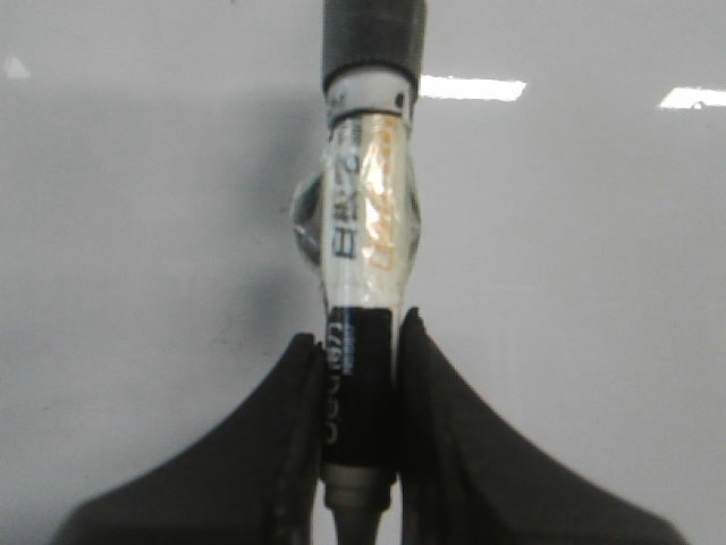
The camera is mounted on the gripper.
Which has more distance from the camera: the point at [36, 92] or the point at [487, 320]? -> the point at [487, 320]
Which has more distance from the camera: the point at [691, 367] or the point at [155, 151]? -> the point at [691, 367]
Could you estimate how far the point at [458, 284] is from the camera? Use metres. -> 0.190 m
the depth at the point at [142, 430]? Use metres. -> 0.189 m
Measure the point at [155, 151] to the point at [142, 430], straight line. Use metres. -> 0.094 m
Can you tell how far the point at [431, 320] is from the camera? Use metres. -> 0.192 m
